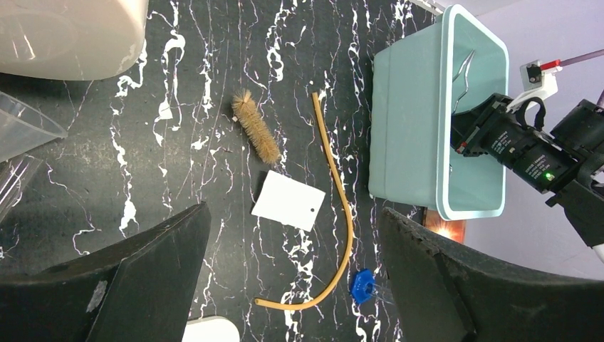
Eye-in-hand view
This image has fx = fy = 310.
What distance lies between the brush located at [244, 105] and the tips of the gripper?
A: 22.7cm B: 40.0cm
A
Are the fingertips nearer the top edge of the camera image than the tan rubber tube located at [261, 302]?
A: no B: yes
B
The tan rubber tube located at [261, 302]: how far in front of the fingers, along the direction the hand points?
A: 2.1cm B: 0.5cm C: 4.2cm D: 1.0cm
C
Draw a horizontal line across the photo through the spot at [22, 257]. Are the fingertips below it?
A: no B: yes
A
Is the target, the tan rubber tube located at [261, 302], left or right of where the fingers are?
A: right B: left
B
